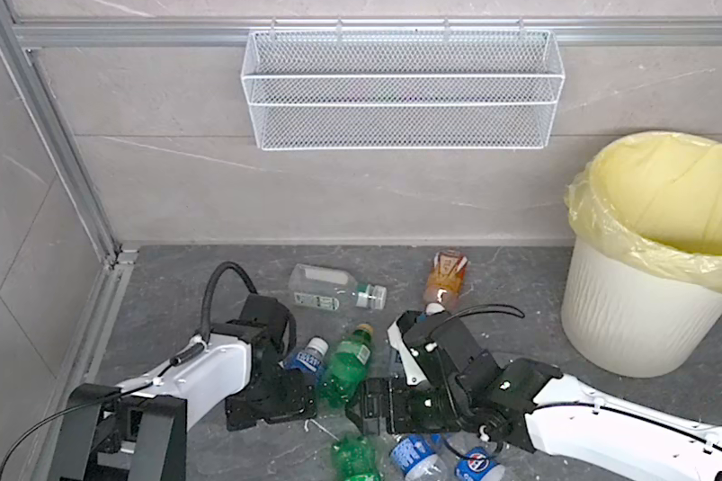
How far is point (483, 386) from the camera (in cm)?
66.9
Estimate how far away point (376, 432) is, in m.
0.76
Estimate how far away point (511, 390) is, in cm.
62.7
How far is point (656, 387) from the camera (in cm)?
103.7
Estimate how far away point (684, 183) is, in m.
1.02
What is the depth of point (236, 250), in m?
1.22
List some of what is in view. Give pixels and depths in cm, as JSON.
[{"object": "amber tea bottle", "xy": [447, 269], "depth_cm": 112.2}]
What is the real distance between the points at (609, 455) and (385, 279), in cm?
67.7
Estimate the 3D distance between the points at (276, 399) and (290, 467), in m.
0.15
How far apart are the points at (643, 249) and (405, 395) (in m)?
0.35
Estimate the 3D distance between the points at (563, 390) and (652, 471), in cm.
10.8
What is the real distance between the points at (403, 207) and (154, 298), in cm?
47.6
